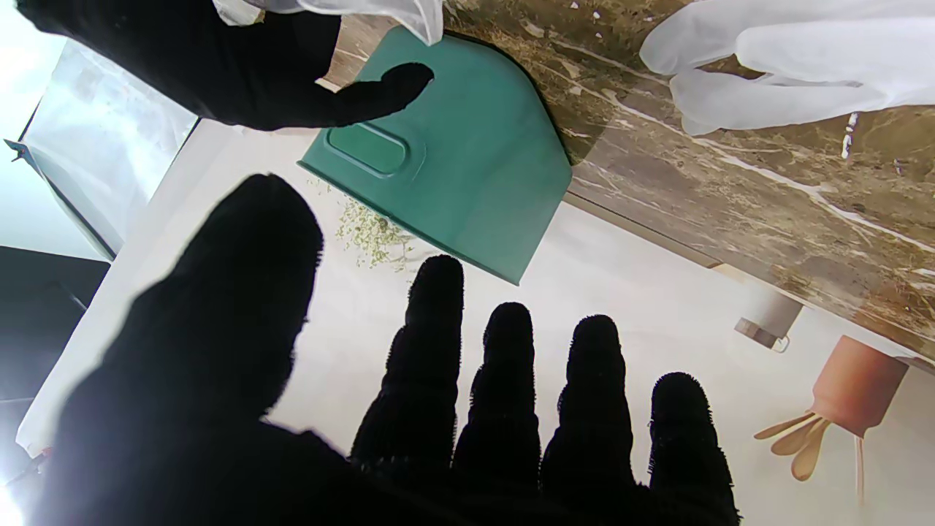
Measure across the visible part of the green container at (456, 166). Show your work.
True span ≈ 14.3 cm
Edge pixels: (405, 228), (506, 58)
Apparent span = √((506 - 405)² + (228 - 58)²) = 198 px
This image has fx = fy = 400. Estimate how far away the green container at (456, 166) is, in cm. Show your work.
Distance from the camera = focal length × true span / apparent span = 400 × 14.3 / 198 = 28.9 cm
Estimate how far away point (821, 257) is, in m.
0.316
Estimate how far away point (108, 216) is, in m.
1.773
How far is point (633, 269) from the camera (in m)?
0.589
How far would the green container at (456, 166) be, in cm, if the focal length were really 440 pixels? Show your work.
Distance from the camera = focal length × true span / apparent span = 440 × 14.3 / 198 = 31.8 cm
